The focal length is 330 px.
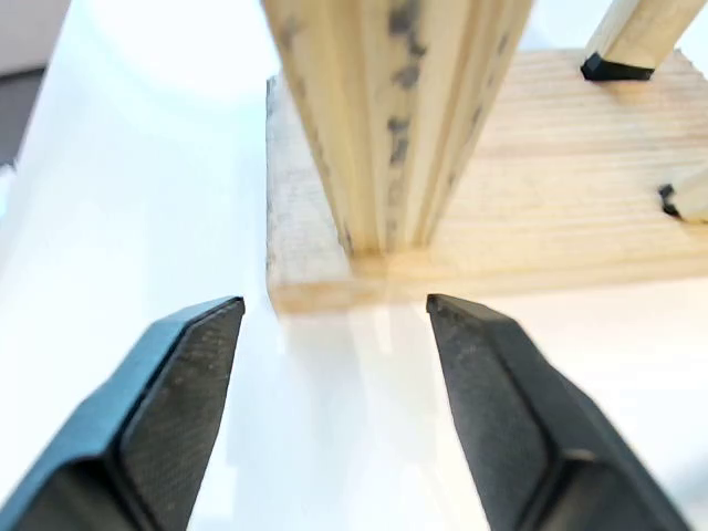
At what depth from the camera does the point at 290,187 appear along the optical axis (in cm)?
14.6

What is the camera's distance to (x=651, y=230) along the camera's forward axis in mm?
135

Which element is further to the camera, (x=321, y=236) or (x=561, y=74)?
(x=561, y=74)

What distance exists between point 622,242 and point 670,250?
0.020 m

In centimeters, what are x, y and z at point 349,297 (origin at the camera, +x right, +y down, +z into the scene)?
(0.0, 0.5, 13.6)

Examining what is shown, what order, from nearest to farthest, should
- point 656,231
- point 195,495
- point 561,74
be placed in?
point 195,495 → point 656,231 → point 561,74

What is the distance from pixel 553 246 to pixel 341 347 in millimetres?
94

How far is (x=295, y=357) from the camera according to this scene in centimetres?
13.8

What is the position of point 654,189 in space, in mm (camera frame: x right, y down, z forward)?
(132, -41, 144)

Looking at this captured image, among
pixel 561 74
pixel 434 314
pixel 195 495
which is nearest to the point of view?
pixel 195 495

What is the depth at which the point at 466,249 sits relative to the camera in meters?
0.132

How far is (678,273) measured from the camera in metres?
0.143

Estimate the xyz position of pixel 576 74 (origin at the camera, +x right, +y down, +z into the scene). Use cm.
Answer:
(12.4, -11.3, 18.1)

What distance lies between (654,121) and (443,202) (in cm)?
14.9

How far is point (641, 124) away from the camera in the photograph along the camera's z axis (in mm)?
164

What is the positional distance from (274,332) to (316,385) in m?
0.029

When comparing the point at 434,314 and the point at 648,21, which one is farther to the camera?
the point at 648,21

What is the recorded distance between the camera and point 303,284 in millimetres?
128

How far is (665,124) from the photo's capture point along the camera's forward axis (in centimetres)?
16.4

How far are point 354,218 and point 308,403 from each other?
73 millimetres

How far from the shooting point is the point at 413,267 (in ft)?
0.425

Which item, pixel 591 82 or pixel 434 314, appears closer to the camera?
pixel 434 314

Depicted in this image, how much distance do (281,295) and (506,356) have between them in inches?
3.56
